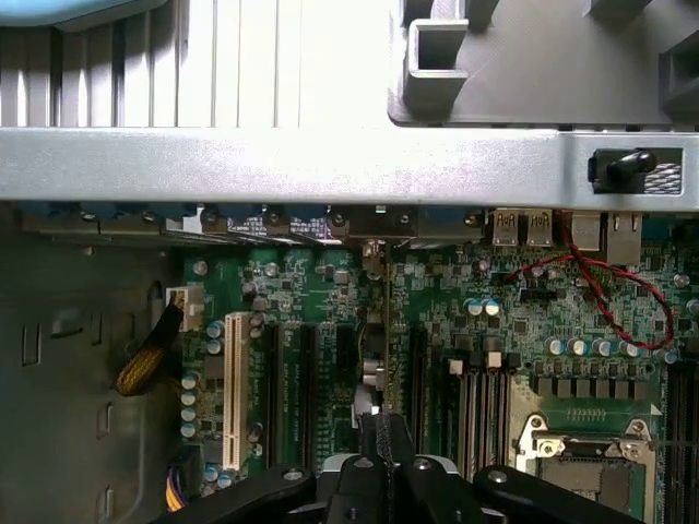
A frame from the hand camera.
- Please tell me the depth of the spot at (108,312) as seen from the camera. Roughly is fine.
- 19 cm
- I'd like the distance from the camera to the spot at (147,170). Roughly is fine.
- 10 cm
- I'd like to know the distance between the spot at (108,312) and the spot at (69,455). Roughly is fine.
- 6 cm
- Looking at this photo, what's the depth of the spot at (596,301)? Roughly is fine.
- 24 cm
